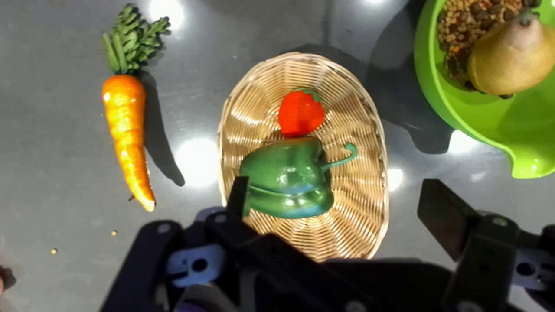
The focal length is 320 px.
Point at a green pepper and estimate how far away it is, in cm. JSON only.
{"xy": [286, 177], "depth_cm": 26.7}
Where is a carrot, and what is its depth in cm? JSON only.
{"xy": [125, 117], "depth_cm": 31.1}
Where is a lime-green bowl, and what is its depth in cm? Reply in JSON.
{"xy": [485, 117], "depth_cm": 32.2}
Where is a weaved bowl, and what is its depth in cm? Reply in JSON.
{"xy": [355, 195], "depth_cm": 33.8}
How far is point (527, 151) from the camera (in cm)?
28.0
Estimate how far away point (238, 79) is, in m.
0.344
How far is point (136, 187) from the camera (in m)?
0.310
